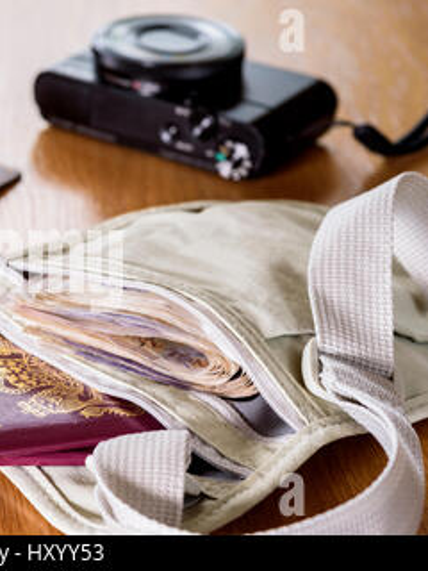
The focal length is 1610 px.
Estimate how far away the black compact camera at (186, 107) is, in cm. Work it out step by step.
Opposite edges: (46, 68), (308, 149)
Physical size ≈ 9.8 cm
Size in the image = √((308 − 46)² + (149 − 68)²) = 274 px
Depth = focal length × physical size / size in the image = 1610 × 9.8 / 274 = 57.6 cm
